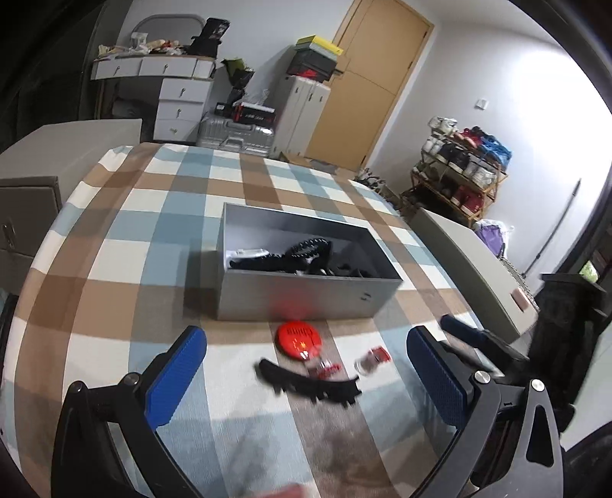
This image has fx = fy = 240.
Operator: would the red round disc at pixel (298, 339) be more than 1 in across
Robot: yes
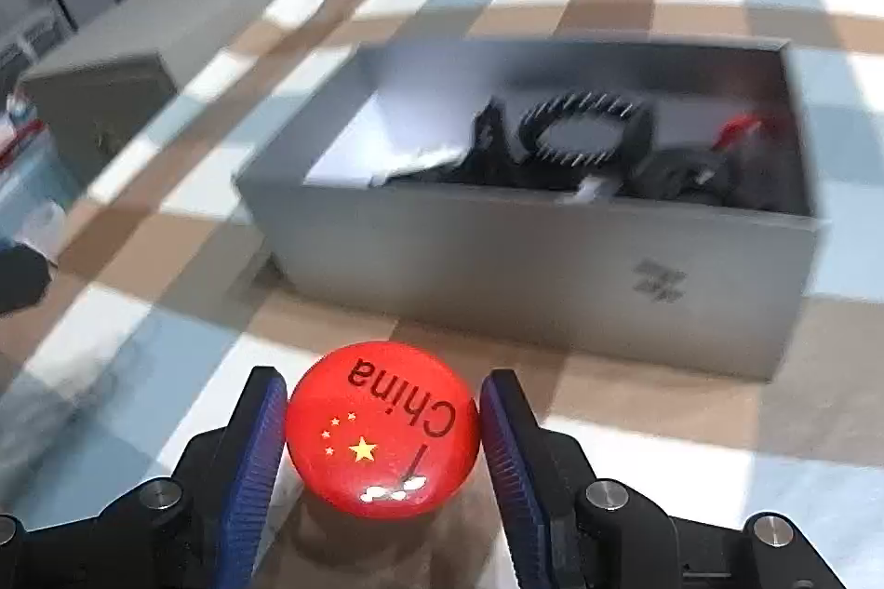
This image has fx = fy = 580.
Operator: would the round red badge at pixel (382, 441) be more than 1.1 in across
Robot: yes
